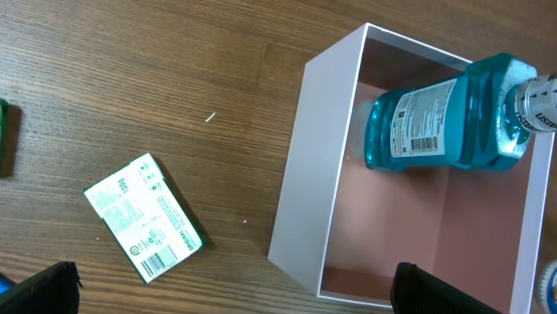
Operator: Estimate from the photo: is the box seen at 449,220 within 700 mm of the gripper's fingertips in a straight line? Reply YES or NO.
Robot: YES
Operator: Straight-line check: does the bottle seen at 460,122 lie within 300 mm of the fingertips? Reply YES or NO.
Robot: YES
